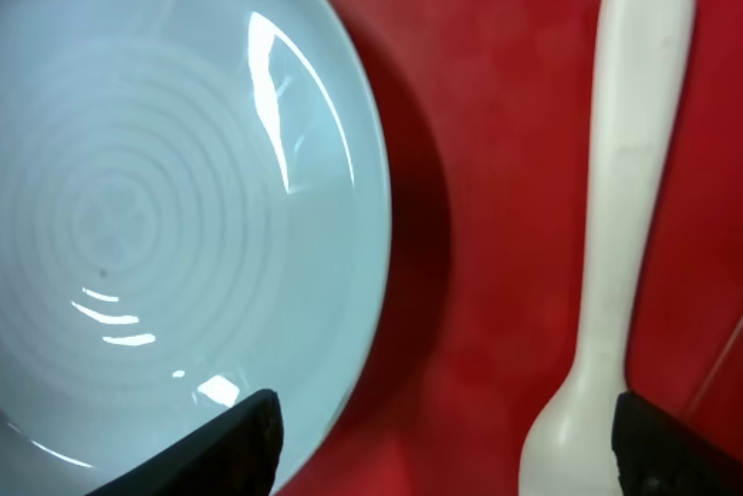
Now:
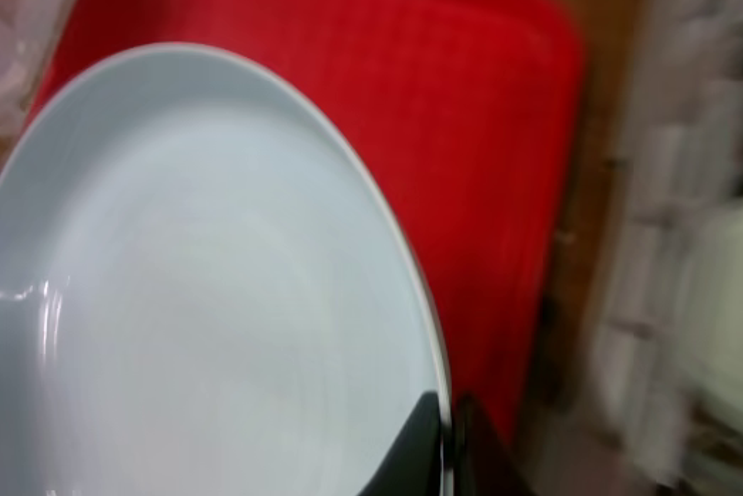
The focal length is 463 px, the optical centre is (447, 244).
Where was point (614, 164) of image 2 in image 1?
out of view
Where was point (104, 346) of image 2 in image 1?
out of view
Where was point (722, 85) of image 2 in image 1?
out of view
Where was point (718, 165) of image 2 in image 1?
out of view
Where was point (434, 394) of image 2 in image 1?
on the gripper
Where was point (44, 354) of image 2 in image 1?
out of view
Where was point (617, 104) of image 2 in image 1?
out of view
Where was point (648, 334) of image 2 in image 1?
out of view
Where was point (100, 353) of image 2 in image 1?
out of view
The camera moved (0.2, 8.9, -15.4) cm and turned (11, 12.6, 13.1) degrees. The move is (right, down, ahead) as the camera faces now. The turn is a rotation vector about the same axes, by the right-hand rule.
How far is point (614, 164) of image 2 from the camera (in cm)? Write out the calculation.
Match in image 1: out of view, so can't triangulate
Depth ≈ 28.3 cm
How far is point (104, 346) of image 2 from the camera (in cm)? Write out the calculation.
Match in image 1: out of view, so can't triangulate
Depth ≈ 14.9 cm
